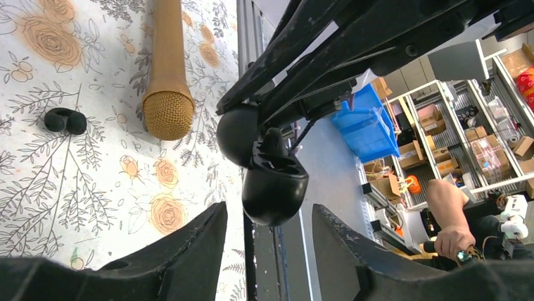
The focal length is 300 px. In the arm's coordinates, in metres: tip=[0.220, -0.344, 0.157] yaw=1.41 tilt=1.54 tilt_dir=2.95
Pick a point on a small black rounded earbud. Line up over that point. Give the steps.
Small black rounded earbud: pixel (62, 119)
Going straight down, the gripper lands at: (111, 271)
Error right in the picture ≈ -0.075 m
Error up in the picture ≈ 0.094 m
Picture right, in the arm's axes = (cos(yaw), sin(yaw)) = (cos(1.41), sin(1.41)) = (0.160, 0.987)
Picture up, in the arm's axes = (-sin(yaw), cos(yaw)) = (-0.987, 0.160)
Move = error right · picture right + error up · picture up = -0.075 · (0.160, 0.987) + 0.094 · (-0.987, 0.160) = (-0.105, -0.059) m
Goal = tip + move = (0.220, -0.344) + (-0.105, -0.059) = (0.115, -0.403) m
Distance to move = √((-0.105)² + (-0.059)²) = 0.120 m
Lined up already (within 0.02 m)? 0.120 ≥ 0.02, so no
